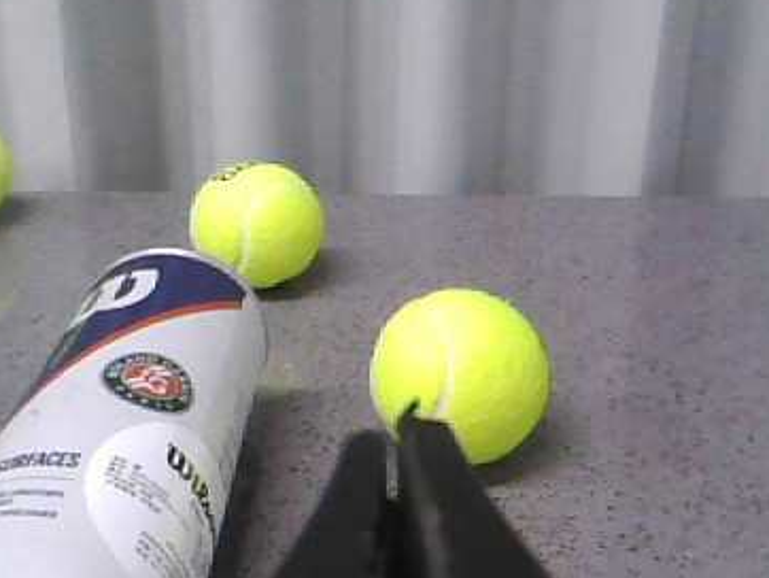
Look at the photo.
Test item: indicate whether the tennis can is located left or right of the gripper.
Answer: Left.
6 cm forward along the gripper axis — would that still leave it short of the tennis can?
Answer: Yes.
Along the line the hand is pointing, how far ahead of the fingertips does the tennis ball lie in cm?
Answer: 22.8 cm.
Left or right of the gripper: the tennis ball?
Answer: Right.
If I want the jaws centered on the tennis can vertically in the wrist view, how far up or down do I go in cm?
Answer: Down by 8.6 cm.
